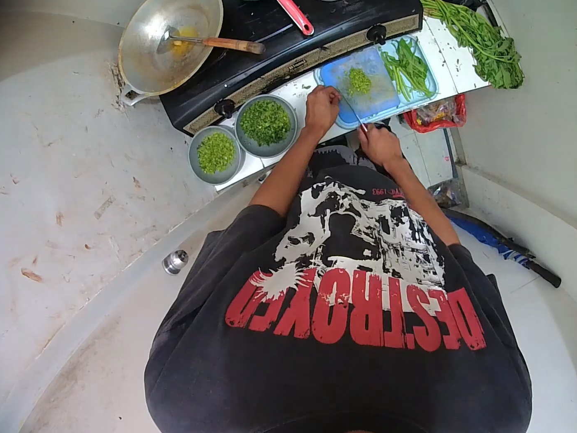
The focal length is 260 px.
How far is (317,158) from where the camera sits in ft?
1.89

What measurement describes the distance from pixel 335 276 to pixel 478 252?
107.4cm

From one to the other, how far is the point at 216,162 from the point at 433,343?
68.2 centimetres

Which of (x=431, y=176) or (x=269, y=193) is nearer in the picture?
(x=269, y=193)

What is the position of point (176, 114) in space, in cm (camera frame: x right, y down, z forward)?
(-30.2, -26.5, 59.0)

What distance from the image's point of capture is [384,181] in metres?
0.42

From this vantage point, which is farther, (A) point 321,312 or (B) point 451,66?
(B) point 451,66

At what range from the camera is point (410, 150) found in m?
1.38

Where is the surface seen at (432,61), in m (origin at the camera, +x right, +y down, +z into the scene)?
(0.382, -0.432, 0.521)

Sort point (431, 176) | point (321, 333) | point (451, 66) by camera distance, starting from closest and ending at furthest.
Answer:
point (321, 333) → point (451, 66) → point (431, 176)

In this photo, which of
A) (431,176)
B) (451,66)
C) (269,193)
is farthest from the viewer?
(431,176)

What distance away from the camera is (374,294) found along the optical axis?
23.4 cm

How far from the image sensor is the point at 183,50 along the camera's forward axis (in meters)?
0.50

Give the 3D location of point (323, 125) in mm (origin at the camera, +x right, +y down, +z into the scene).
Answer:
(73, -197, 522)

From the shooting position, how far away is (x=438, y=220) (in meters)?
0.41

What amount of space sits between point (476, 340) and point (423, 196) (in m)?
0.33

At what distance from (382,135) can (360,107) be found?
105 mm

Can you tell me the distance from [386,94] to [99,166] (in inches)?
26.60

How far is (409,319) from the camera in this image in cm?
21.2

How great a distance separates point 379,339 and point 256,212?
0.28 meters

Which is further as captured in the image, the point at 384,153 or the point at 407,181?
the point at 384,153

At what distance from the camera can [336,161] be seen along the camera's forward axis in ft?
1.80

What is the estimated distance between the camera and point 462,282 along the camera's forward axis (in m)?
0.26
